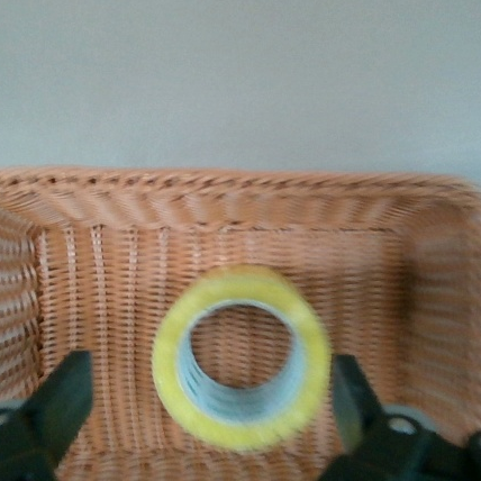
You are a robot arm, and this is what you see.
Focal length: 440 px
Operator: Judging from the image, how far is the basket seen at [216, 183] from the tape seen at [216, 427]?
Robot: roughly 6.2 inches
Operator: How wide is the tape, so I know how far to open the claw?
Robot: About 4.4 inches across.
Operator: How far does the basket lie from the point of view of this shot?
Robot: Approximately 10.6 inches.
